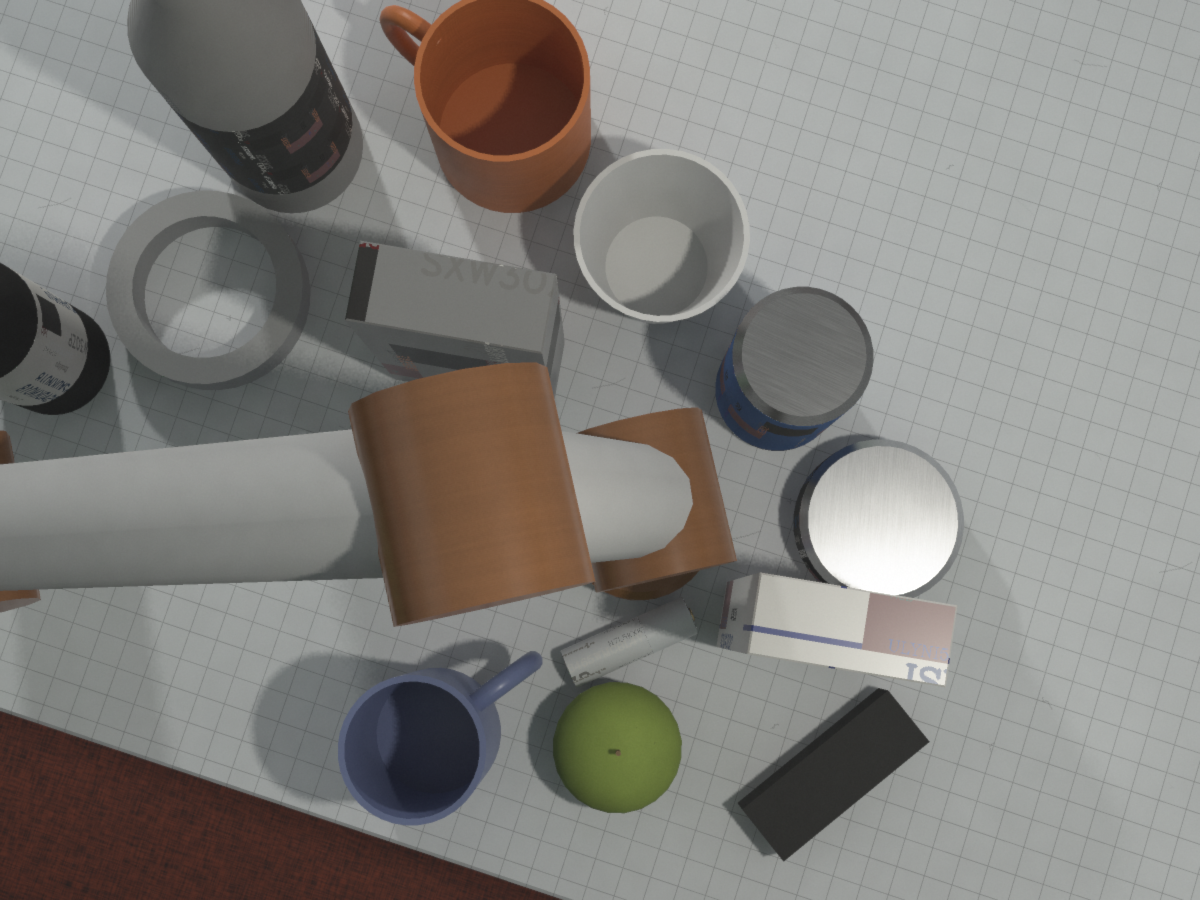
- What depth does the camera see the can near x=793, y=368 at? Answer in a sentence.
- The distance between the lens and the can near x=793, y=368 is 76.1 cm.
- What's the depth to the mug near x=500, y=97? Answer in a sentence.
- Relative to the camera, the mug near x=500, y=97 sits at a depth of 89.5 cm.
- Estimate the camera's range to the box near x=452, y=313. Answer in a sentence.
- The box near x=452, y=313 lies at roughly 70.7 cm from the camera.
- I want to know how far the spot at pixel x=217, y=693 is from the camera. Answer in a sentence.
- The camera sees the spot at pixel x=217, y=693 at a depth of 86.6 cm.
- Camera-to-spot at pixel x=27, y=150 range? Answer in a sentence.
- The spot at pixel x=27, y=150 is at a depth of 89.6 cm.
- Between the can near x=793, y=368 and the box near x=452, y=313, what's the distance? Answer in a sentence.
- Going straight from the can near x=793, y=368 to the box near x=452, y=313 covers 16.4 cm.
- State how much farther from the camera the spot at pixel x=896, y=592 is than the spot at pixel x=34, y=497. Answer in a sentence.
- Subtracting the depth of the spot at pixel x=34, y=497 from that of the spot at pixel x=896, y=592 gives 28.2 cm.
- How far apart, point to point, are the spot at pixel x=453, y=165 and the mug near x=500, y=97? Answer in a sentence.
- The direct distance between the spot at pixel x=453, y=165 and the mug near x=500, y=97 works out to 8.1 cm.
